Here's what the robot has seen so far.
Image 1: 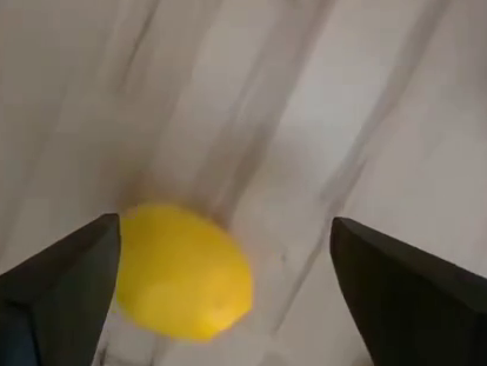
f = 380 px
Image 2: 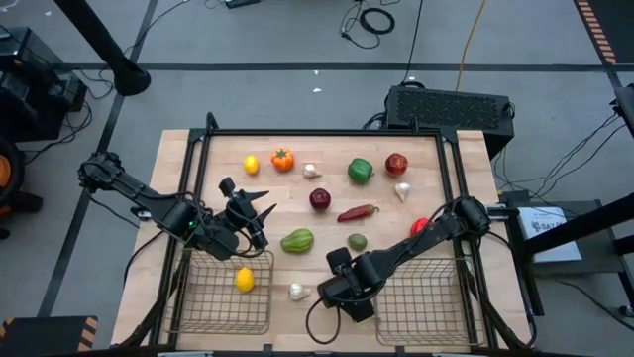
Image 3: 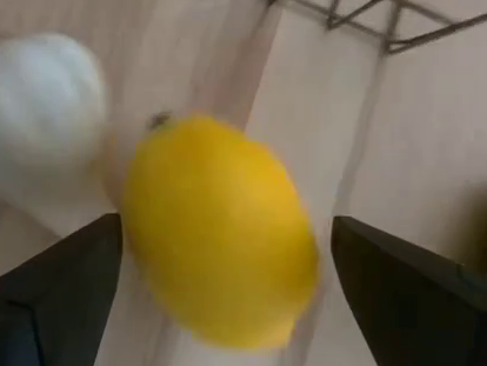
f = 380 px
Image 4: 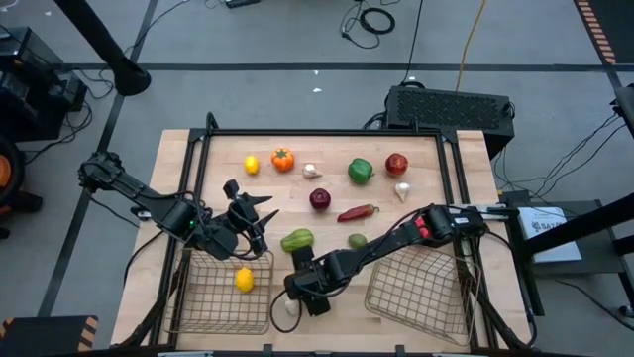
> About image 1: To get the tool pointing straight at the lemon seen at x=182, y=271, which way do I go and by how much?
I'd say 1.5cm left and 2.9cm down.
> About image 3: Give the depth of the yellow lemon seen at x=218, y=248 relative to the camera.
It's 9.3cm away.
